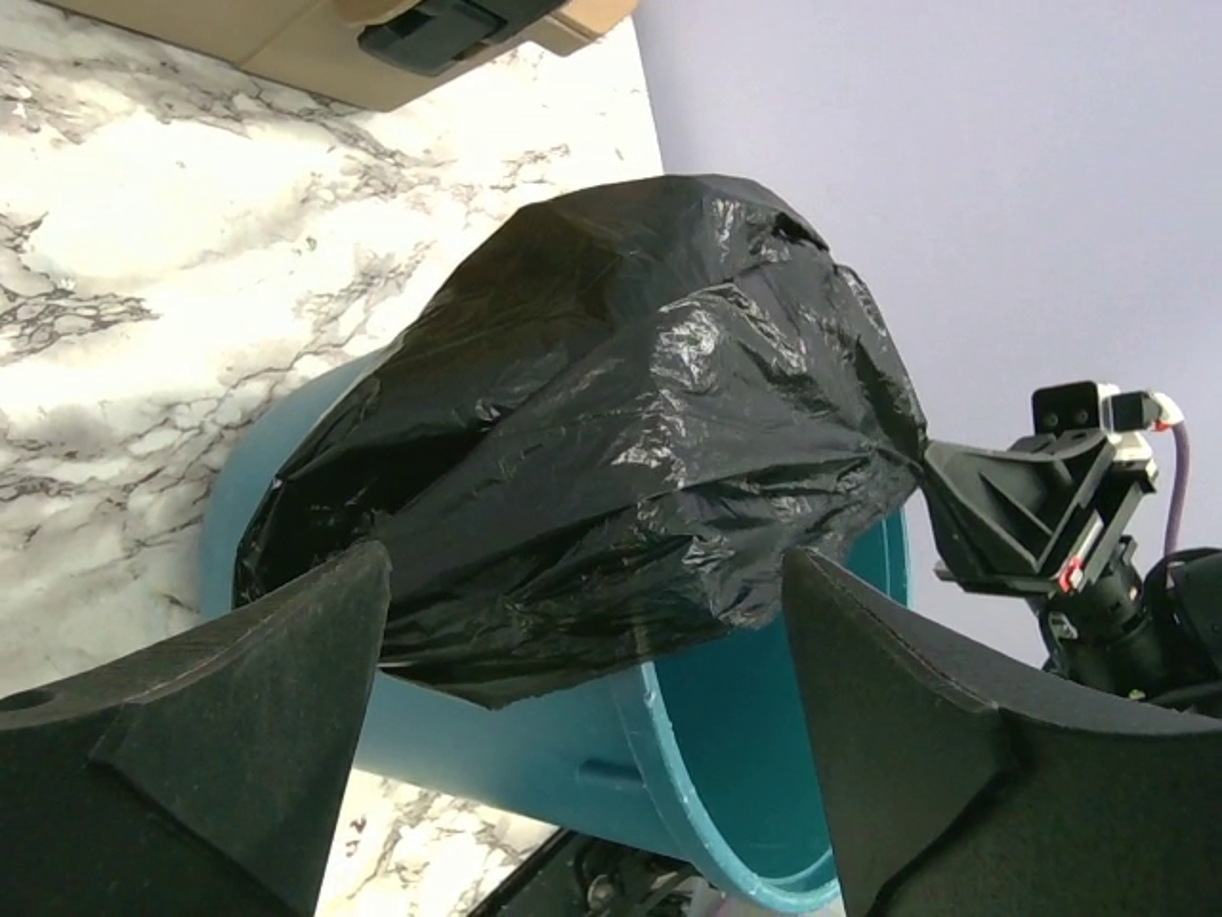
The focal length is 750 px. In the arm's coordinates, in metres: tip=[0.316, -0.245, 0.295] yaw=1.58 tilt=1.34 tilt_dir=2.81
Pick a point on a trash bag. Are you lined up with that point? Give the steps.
Trash bag: at (646, 400)
Going straight down, the gripper lands at: (501, 572)
Gap right in the picture ≈ 0.023 m
Gap up in the picture ≈ 0.042 m
Picture right, in the arm's axes = (cos(yaw), sin(yaw)) = (cos(1.58), sin(1.58)) = (-0.009, 1.000)
Picture up, in the arm's axes = (-sin(yaw), cos(yaw)) = (-1.000, -0.009)
Move = gap right × picture right + gap up × picture up = 0.023 × (-0.009, 1.000) + 0.042 × (-1.000, -0.009) = (-0.042, 0.023) m
Target = tip + move = (0.316, -0.245) + (-0.042, 0.023) = (0.274, -0.222) m
Length of the move = √((-0.042)² + 0.023²) = 0.048 m
Lined up (within 0.02 m)? 0.048 ≥ 0.02, so no
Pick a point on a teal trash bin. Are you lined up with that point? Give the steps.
Teal trash bin: at (676, 755)
Going straight down, the gripper lands at: (501, 572)
Gap right in the picture ≈ 0.049 m
Gap up in the picture ≈ -0.039 m
Picture right, in the arm's axes = (cos(yaw), sin(yaw)) = (cos(1.58), sin(1.58)) = (-0.009, 1.000)
Picture up, in the arm's axes = (-sin(yaw), cos(yaw)) = (-1.000, -0.009)
Move = gap right × picture right + gap up × picture up = 0.049 × (-0.009, 1.000) + (-0.039) × (-1.000, -0.009) = (0.039, 0.049) m
Target = tip + move = (0.316, -0.245) + (0.039, 0.049) = (0.355, -0.196) m
Length of the move = √(0.039² + 0.049²) = 0.063 m
Lined up (within 0.02 m)? 0.063 ≥ 0.02, so no
